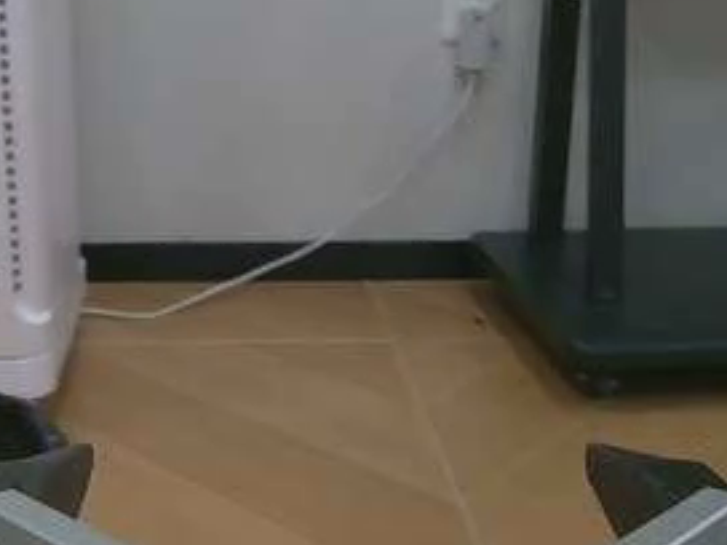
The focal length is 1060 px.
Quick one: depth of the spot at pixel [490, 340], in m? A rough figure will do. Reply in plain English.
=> The depth of the spot at pixel [490, 340] is 1.36 meters.
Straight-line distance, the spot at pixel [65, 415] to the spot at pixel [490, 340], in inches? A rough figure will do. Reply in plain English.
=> As the crow flies, the spot at pixel [65, 415] to the spot at pixel [490, 340] is 21 inches.
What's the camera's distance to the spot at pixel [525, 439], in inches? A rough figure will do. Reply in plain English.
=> The spot at pixel [525, 439] lies at roughly 43 inches from the camera.
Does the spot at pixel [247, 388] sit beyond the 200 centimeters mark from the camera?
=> No
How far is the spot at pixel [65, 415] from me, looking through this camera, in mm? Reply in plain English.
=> The distance between the lens and the spot at pixel [65, 415] is 1107 millimeters.
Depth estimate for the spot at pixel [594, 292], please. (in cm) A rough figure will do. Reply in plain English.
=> The distance between the lens and the spot at pixel [594, 292] is 124 centimeters.
